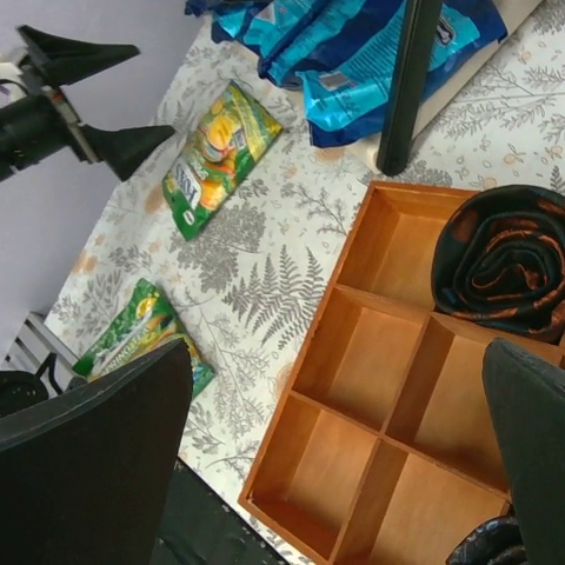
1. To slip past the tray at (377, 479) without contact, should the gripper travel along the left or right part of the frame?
left
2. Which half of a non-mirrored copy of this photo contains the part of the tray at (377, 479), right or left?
right
